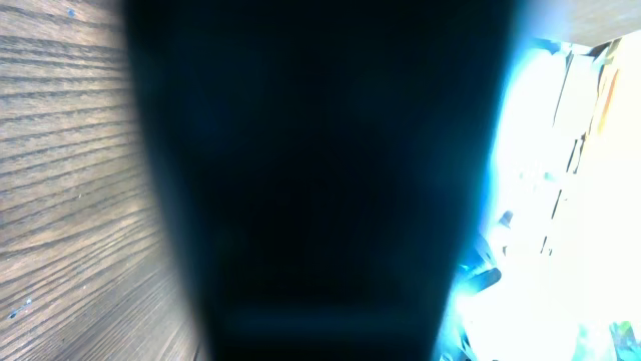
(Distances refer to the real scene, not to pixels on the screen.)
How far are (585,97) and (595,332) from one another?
73.9 cm

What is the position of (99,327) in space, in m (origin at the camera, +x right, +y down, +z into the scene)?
(-0.143, 0.094, 0.208)

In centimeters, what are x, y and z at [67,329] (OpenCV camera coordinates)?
(-14.2, 8.2, 17.9)

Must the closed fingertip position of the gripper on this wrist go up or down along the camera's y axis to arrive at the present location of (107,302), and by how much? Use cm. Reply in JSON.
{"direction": "down", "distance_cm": 4.6}

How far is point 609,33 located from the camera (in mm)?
775

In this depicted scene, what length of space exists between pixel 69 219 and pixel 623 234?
129.9 cm

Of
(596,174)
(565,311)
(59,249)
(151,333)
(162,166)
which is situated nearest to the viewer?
(59,249)

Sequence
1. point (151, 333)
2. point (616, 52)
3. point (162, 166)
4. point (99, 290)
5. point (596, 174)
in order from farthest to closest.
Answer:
point (596, 174) → point (616, 52) → point (151, 333) → point (162, 166) → point (99, 290)

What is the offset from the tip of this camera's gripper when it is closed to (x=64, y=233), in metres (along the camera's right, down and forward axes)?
(-0.132, -0.007, 0.071)

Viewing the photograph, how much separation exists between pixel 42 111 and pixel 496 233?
111.3cm

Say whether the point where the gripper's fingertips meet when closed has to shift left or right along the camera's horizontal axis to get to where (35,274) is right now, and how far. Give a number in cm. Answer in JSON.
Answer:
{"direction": "left", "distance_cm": 13.5}

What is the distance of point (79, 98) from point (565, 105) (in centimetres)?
111.7

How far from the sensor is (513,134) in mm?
948

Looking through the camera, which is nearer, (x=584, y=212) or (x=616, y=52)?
(x=616, y=52)

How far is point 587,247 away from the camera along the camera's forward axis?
97.9cm

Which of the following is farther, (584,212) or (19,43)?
(584,212)

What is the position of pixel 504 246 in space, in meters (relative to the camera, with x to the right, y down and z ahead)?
(0.574, 0.203, 1.016)

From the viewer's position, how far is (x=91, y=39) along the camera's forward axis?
16.4 cm

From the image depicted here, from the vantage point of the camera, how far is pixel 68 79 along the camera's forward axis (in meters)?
0.15

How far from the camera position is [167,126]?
8.95 inches

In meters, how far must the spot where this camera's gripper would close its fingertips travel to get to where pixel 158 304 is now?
0.25

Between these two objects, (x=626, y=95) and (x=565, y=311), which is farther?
(x=565, y=311)

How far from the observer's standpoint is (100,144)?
0.599 ft

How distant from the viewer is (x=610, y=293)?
996 millimetres

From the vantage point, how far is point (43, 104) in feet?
0.47

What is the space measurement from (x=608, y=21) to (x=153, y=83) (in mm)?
946

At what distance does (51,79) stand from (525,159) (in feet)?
3.57
